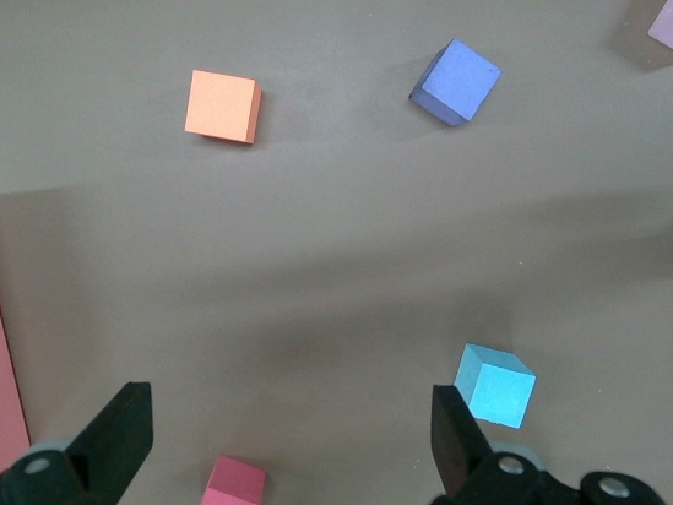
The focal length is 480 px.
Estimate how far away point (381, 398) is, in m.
0.554
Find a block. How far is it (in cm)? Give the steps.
Location: (460, 76)
Opposite edges: (434, 115), (475, 53)
Size in pixels = sqrt((475 - 434)^2 + (115 - 53)^2) = 74 px
Physical size ≈ 7.3 cm
Depth = focal length * physical size / size in pixels = 480 * 7.3 / 74 = 47.4 cm
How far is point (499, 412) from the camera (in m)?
0.500
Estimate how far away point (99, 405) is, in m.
0.545
